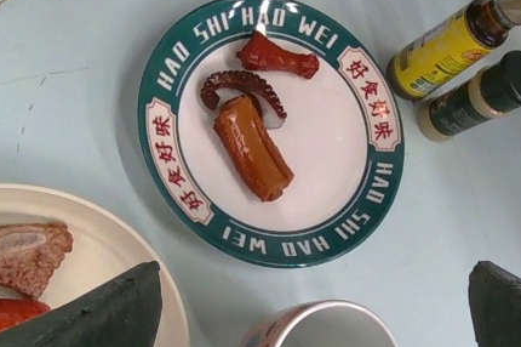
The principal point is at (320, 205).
**Question:** State the position of the black-lidded jar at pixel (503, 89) relative to the fingertips of the gripper as x, y, z values in cm, with the camera axes being x right, y down, z forward.
**Answer:** (13.0, -10.1, 21.6)

